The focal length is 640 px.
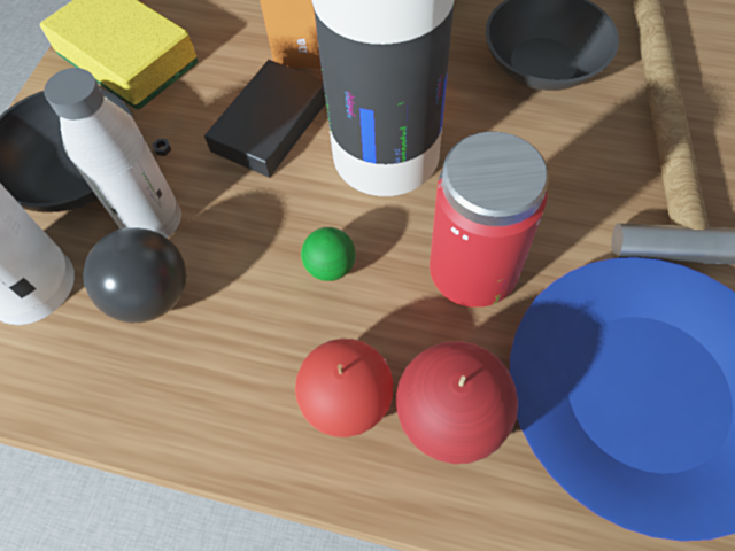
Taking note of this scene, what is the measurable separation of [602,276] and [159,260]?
0.31 meters

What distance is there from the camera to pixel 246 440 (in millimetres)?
426

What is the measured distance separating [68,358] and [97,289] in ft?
0.23

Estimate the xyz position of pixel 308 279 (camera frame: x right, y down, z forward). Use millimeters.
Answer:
(-44, 3, 480)

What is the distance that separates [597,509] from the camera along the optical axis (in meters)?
0.38

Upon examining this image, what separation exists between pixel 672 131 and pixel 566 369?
0.22m

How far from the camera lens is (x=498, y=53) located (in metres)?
0.56

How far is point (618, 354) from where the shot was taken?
439mm

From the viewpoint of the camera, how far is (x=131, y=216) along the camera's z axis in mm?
465

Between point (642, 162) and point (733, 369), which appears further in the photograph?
point (642, 162)

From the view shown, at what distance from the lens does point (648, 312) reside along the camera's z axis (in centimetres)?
45.1

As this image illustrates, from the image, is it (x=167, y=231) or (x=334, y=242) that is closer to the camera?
(x=334, y=242)

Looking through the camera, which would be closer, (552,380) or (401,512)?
(401,512)

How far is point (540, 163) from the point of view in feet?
1.22

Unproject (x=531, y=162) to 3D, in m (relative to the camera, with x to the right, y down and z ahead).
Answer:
(0.095, -0.066, 0.372)

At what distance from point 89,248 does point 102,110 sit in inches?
5.55

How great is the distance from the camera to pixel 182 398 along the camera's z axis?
17.35 inches
